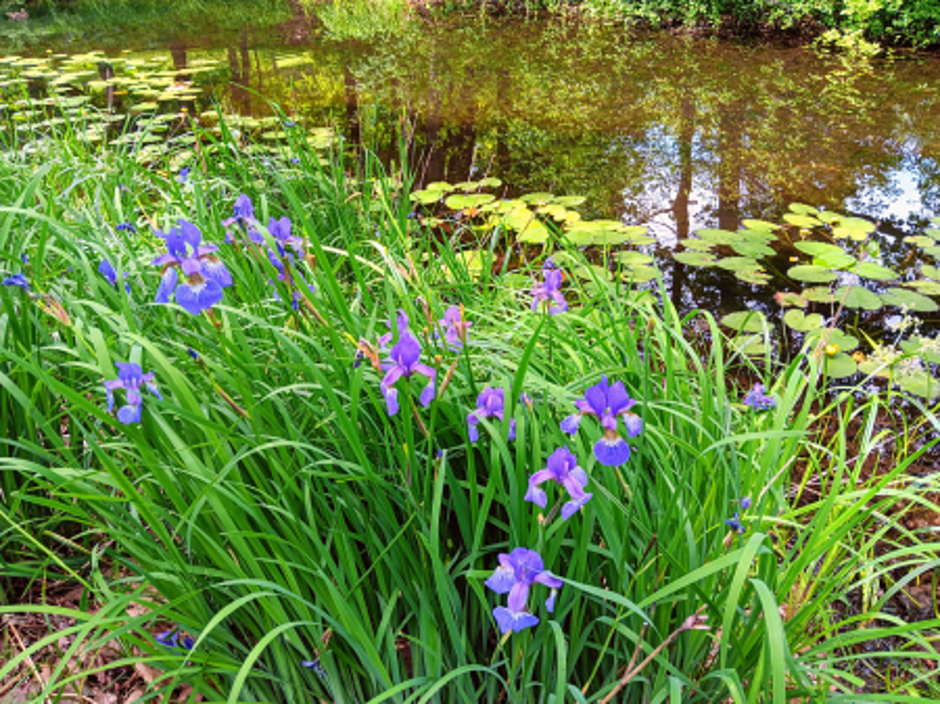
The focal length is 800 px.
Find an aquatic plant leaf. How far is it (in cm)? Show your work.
Location: (832, 339)
Edge pixels: (807, 335), (857, 343)
Span in the image = √((857 − 807)² + (343 − 335)²) = 51 px
True span ≈ 18.0 cm
Distance = focal length × true span ÷ span in the image = 800 × 18.0 ÷ 51 = 282.4 cm
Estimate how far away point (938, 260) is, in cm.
340.4
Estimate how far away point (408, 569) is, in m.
1.445
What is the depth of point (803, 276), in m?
3.233
